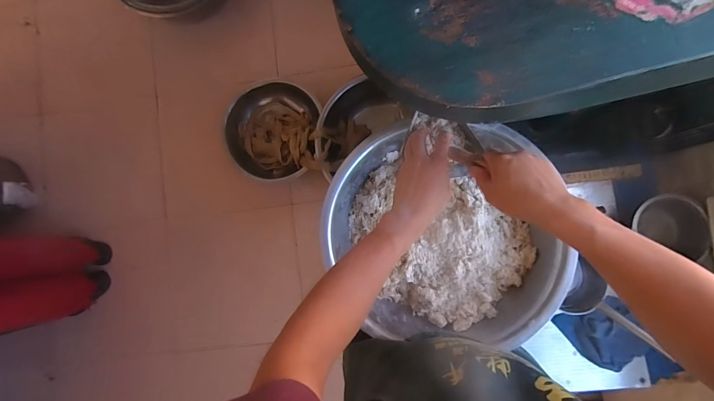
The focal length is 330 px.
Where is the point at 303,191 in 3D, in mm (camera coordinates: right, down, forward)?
(-242, -41, 1467)

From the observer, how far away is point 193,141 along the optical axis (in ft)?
5.417

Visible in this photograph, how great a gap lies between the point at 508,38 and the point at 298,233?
128.4 centimetres

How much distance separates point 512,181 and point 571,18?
0.176 metres

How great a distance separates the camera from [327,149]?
1.306 m

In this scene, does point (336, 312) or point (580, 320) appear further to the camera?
point (580, 320)

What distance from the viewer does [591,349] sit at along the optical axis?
818 millimetres

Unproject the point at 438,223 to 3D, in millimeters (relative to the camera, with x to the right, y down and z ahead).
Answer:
(158, 44, 633)

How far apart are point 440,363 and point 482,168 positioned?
26.0 cm

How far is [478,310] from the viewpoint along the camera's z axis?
64.3 centimetres

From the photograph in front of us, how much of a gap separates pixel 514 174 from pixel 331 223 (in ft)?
1.119

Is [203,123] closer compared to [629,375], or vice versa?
[629,375]

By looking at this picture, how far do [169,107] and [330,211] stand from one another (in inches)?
52.64

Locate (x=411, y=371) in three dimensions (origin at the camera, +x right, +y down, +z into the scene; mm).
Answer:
(67, 211, 404)

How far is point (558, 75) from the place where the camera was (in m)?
0.283

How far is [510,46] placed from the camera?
28.7 cm

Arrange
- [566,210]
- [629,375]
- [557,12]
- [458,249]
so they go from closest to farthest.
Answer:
[557,12] < [566,210] < [458,249] < [629,375]

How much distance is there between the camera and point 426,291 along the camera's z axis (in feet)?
2.119

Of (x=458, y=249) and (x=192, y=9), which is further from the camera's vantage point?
(x=192, y=9)

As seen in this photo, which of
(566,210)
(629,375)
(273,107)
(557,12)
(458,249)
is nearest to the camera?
(557,12)

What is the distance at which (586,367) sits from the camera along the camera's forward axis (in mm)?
827

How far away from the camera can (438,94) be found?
293 millimetres

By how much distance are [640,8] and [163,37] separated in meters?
1.794
